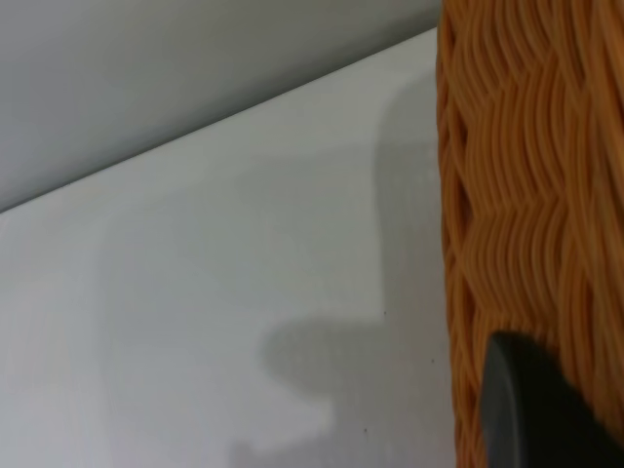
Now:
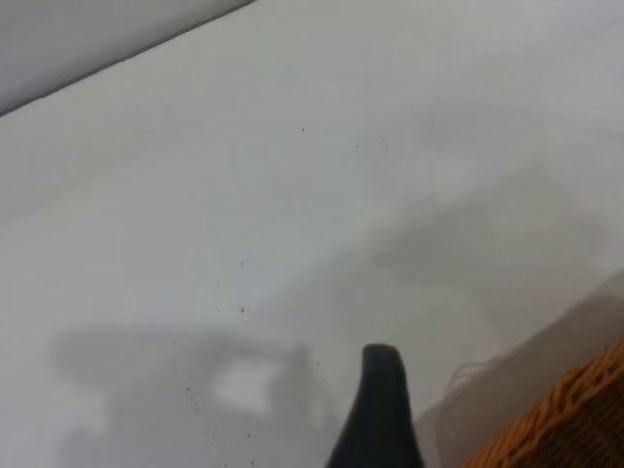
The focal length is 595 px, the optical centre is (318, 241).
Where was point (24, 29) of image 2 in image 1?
[227, 41]
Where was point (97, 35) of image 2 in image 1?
[307, 52]
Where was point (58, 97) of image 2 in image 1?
[255, 120]
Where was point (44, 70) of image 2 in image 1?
[246, 91]
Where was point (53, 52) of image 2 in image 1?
[256, 70]
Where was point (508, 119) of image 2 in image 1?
out of view
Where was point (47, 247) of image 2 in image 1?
[220, 291]
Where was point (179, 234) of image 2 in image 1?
[371, 294]
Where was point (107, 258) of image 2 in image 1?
[284, 314]
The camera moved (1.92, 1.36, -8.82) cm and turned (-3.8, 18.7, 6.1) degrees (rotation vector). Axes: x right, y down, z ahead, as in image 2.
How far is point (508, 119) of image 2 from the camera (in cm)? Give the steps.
Same point in image 1: out of view, so can't triangulate
Depth ≈ 45.6 cm
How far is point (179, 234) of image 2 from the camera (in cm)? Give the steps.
Same point in image 1: (371, 294)
Lens distortion: small
Corrected for the turn = (371, 294) rotated by (3.8, -18.7, -6.1) degrees = (178, 259)
Shift in y = 259 - 234 = 25 px
Pixels from centre = 259 - 241 = 18 px
Depth = (focal length * move down - pixels from centre * move ahead) / shift = (595 * 1.36 - 18 * (-8.82)) / 25 = (809.2 - (-158.76)) / 25 = 967.96 / 25 = 38.7 cm
